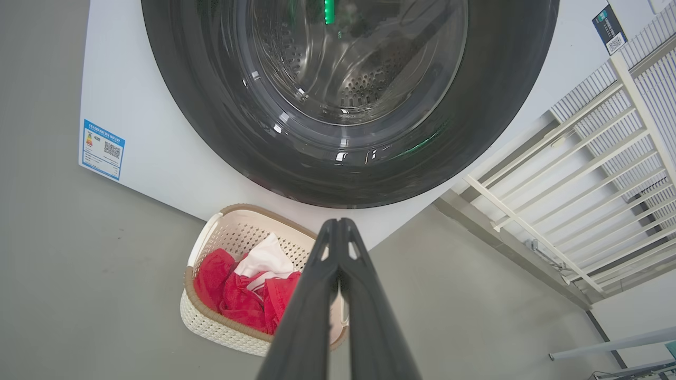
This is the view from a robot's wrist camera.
### How far back from the lens is the white slatted rail at 580,174 in centimetres? No need to be exact. Leave out the unit.
138

### Which is closest to the camera between the spot at 451,203 and the spot at 238,363?
spot at 238,363

### Let me know the depth of the spot at 383,126. [centimetres] No need to be exact. Leave out the unit.
43

### Range to the spot at 583,17 in centimetres? No need to be exact. Leave out the unit.
29

### depth of the spot at 217,32
[centimetres] No need to be exact. Leave out the unit.
33

### Tell me how far into the scene the spot at 607,216 sits, measured from the camera. [centimetres] No need to be exact. Leave out the unit.
151

### The white slatted rail at 580,174 and the spot at 383,126: distance in centimetres? No need to be exact. Leave out the unit.
159

